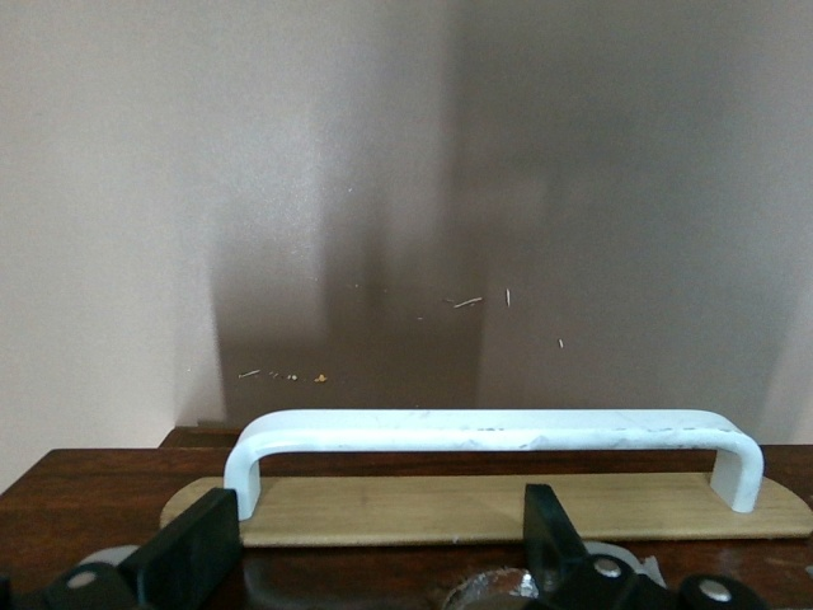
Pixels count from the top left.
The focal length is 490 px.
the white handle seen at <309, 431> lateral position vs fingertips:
20 mm to the left.
